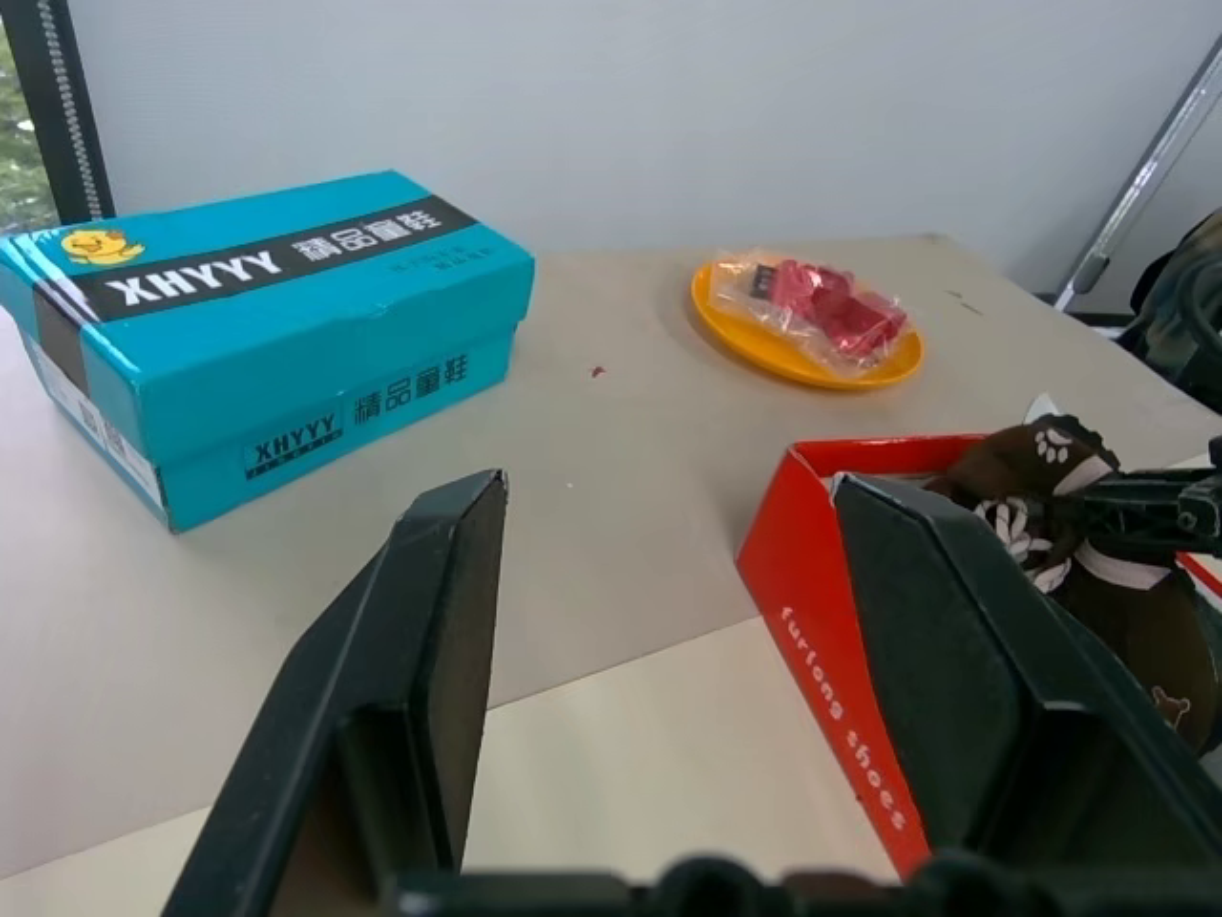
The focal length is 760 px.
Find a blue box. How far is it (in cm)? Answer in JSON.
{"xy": [226, 344], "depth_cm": 32.2}
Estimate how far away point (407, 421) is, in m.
0.442
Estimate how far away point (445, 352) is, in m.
0.436
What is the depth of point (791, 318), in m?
0.597
